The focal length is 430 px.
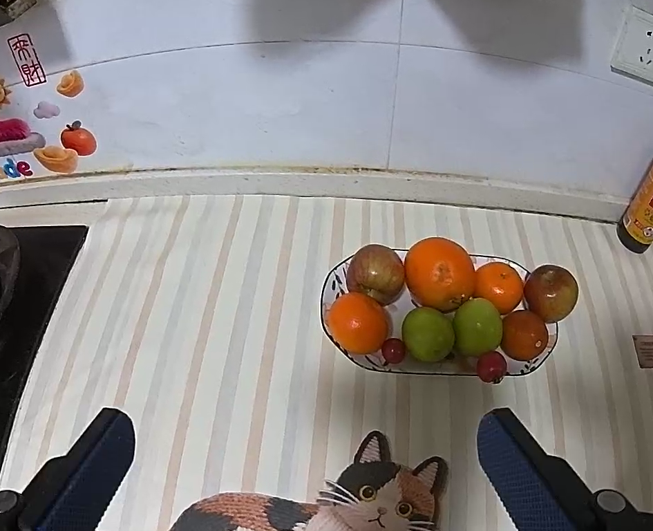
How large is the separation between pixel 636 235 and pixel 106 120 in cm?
76.6

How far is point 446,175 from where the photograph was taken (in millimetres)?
548

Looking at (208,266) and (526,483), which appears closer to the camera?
(526,483)

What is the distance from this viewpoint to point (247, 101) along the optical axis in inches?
18.72

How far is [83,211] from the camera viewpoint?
0.58m

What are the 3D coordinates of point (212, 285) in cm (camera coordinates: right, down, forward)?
(-13.5, 2.4, 49.2)

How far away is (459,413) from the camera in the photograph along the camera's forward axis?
397 mm

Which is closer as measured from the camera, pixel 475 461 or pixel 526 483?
pixel 526 483

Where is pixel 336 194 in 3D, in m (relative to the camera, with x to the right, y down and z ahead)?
(0.015, -0.097, 0.573)

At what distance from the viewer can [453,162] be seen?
0.53m

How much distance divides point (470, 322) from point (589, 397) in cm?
18.3

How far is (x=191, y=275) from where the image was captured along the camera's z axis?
0.50 meters

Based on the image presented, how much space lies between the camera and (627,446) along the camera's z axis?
359mm

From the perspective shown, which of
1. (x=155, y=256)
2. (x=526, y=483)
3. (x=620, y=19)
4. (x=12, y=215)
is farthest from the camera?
(x=12, y=215)

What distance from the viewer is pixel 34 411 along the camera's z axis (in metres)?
0.38

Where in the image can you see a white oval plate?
(336,282)

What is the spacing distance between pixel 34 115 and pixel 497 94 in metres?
0.61

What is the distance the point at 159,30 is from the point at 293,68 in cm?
15.8
